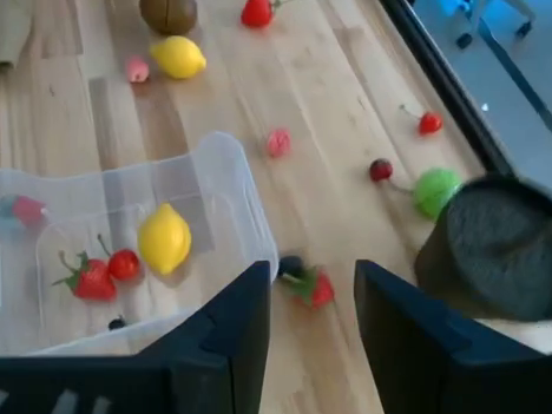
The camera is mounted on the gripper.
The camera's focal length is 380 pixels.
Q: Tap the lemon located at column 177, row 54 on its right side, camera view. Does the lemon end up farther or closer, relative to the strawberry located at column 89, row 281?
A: Closer.
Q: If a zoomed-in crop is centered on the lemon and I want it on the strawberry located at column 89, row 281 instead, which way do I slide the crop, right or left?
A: Left.
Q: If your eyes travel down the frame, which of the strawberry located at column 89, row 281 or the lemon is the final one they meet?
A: The strawberry.
